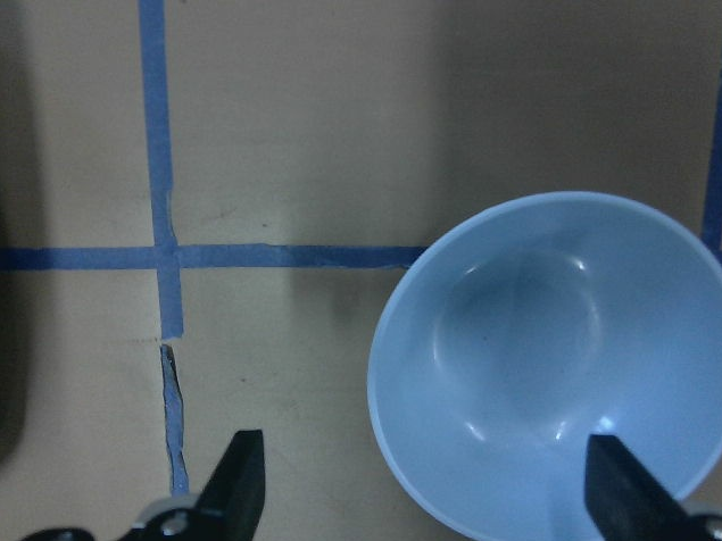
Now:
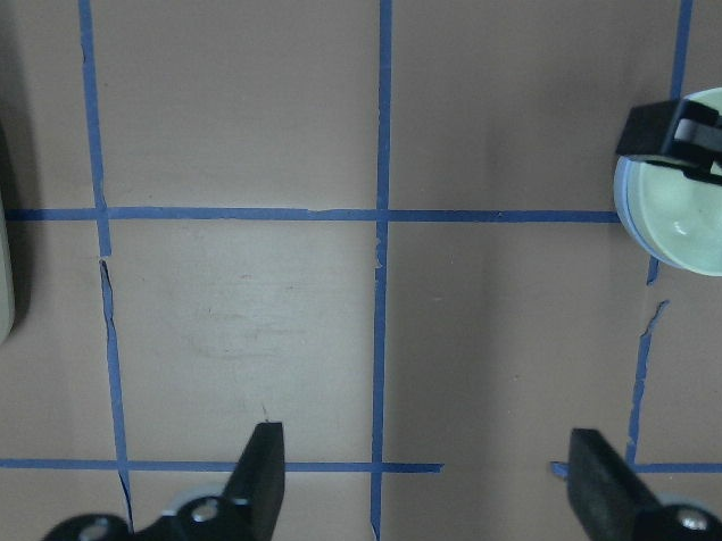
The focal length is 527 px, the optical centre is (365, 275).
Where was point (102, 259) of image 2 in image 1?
[166, 344]
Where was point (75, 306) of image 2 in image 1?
[112, 429]
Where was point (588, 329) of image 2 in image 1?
out of view
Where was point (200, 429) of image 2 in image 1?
out of view
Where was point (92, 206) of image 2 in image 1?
[150, 243]
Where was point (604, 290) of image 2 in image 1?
out of view
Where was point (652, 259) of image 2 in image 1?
out of view
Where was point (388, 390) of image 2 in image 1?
out of view
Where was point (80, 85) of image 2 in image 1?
[131, 1]
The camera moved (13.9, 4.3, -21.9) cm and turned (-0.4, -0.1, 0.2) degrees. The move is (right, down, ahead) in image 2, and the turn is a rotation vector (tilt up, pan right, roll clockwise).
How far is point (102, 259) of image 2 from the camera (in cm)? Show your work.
Match in image 1: (166, 344)
Lens distortion: small
Without the rotation = (166, 344) rotated by (0.4, 0.1, -0.2) degrees = (167, 341)
Shift in y = 341 − 259 = 82 px
Pixels from centre = 341 − 275 = 66 px
Depth = (focal length × move down − pixels from centre × move ahead) ÷ shift = (527 × 4.3 − 66 × (-21.9)) ÷ 82 = (2266.1 − (-1445.4)) ÷ 82 = 3711.5 ÷ 82 = 45.3 cm
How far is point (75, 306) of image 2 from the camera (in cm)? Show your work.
Match in image 1: (112, 429)
Lens distortion: small
Without the rotation = (112, 429) rotated by (0.4, 0.1, -0.2) degrees = (114, 426)
Shift in y = 426 − 306 = 120 px
Pixels from centre = 426 − 275 = 151 px
Depth = (focal length × move down − pixels from centre × move ahead) ÷ shift = (527 × 4.3 − 151 × (-21.9)) ÷ 120 = (2266.1 − (-3306.9)) ÷ 120 = 5573 ÷ 120 = 46.4 cm
